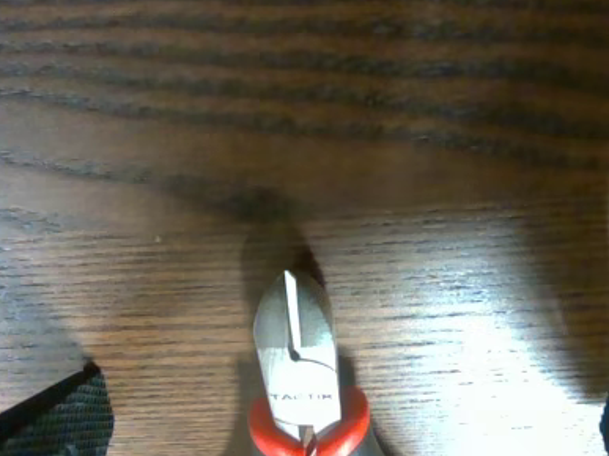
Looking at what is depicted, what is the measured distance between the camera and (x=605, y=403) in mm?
97

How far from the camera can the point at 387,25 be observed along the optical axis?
6.6cm

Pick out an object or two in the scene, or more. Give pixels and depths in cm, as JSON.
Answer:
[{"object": "cutters", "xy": [306, 389], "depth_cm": 8.5}]

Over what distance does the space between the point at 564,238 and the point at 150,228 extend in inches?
2.63

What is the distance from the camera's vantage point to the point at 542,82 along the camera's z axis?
68mm

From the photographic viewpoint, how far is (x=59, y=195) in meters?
0.08

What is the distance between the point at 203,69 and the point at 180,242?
29 mm

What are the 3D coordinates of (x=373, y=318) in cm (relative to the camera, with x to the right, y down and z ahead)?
(1.2, 1.6, 9.0)

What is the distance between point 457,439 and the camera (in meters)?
0.10

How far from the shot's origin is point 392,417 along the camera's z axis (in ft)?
0.34

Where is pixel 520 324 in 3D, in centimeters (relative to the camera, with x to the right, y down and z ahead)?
(3.9, 1.7, 8.9)

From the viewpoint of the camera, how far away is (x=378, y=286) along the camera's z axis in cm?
8.7

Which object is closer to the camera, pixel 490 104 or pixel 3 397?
pixel 490 104

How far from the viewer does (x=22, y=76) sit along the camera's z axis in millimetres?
74

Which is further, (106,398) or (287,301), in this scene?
(106,398)

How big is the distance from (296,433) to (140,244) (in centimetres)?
4.2

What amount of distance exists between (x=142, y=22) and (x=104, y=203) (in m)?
0.03
